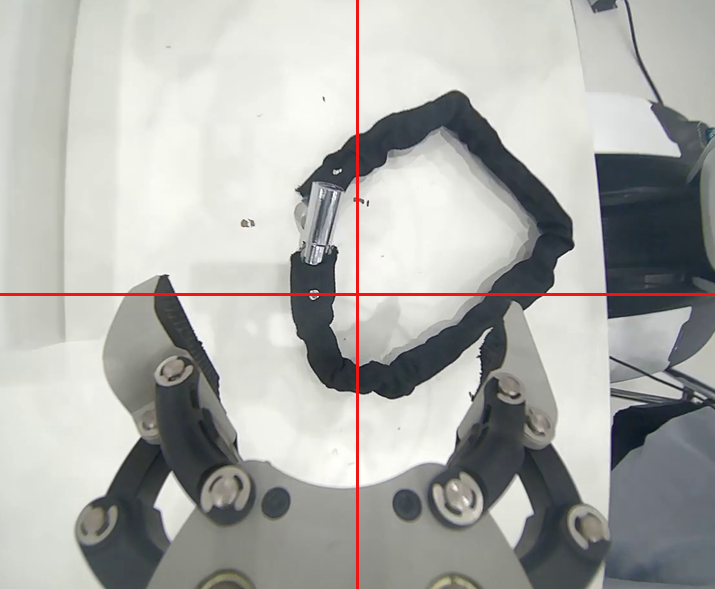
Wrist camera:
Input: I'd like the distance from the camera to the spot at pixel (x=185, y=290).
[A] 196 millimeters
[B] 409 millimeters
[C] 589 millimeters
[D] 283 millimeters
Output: A
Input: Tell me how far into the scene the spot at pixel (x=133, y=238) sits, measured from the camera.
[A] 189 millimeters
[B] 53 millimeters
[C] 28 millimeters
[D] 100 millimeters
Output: A
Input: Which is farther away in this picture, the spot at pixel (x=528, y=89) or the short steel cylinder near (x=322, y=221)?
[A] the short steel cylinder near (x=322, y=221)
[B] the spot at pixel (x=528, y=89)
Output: B
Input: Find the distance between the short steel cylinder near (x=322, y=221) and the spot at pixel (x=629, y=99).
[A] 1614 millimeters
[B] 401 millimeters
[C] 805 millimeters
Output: C
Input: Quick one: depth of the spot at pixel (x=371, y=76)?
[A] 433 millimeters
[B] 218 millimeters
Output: B
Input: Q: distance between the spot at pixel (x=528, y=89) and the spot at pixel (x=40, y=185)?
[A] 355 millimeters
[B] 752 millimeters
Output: A
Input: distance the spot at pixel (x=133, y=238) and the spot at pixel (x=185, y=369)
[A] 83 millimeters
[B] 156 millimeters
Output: B
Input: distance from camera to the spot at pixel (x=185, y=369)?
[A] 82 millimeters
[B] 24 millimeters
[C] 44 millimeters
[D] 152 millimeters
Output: A
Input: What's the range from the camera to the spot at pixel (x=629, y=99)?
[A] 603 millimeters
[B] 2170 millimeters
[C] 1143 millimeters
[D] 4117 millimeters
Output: A
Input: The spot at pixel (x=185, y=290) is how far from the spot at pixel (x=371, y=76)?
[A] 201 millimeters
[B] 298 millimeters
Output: A
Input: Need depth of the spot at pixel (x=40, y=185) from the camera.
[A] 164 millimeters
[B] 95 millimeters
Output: A
